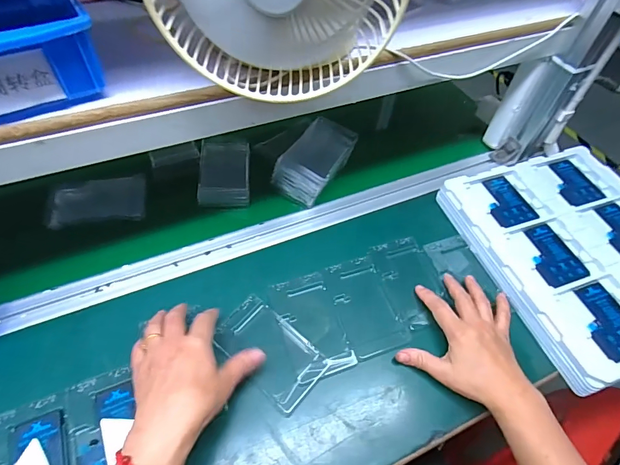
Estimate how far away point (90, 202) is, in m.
0.55
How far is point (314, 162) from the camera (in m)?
0.57
